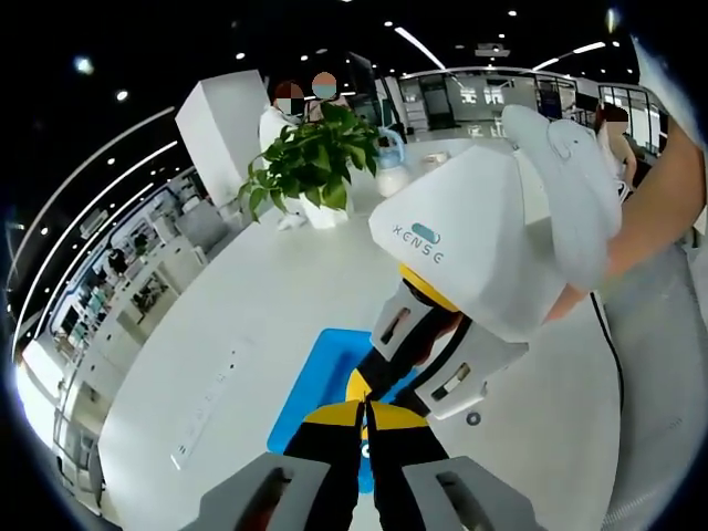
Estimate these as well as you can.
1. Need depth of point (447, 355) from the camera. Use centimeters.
12.0 cm.
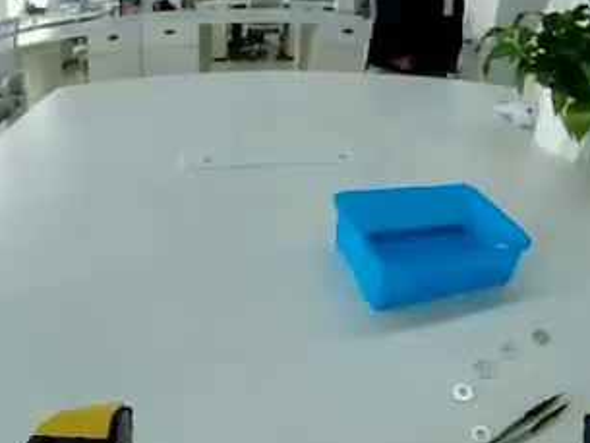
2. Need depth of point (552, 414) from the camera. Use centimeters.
24.1 cm.
